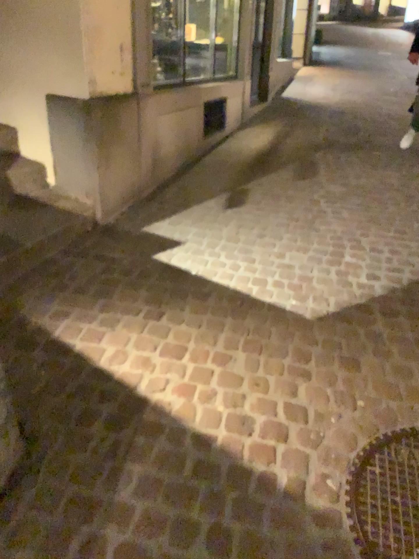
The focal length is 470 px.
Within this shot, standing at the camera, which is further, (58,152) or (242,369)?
(58,152)

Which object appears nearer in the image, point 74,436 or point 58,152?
point 74,436

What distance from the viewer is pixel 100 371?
179 cm

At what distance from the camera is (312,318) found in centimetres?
216

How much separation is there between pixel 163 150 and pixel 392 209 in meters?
1.79

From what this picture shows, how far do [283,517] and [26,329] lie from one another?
1260 mm

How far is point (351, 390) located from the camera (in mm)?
1773

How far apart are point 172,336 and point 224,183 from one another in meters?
2.04

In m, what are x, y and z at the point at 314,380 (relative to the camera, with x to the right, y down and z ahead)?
(0.41, 0.41, 1.82)

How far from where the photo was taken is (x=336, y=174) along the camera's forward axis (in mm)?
4004

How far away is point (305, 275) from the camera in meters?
2.50

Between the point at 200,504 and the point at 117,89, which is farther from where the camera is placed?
the point at 117,89

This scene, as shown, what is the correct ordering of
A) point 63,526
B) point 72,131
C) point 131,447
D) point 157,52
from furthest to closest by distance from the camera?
1. point 157,52
2. point 72,131
3. point 131,447
4. point 63,526

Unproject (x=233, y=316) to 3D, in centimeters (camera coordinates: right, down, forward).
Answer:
(11, 20, 215)

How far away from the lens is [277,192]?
3.62 metres

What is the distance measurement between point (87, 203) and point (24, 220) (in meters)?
0.42

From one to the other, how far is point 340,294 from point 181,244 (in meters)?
0.96

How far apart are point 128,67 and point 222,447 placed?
2.37 m

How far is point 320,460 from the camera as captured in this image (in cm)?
150

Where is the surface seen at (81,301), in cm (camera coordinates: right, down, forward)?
(-60, 13, 219)

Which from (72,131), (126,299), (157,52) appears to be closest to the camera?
(126,299)

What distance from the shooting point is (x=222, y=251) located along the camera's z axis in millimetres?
2711

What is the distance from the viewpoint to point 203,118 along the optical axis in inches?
179
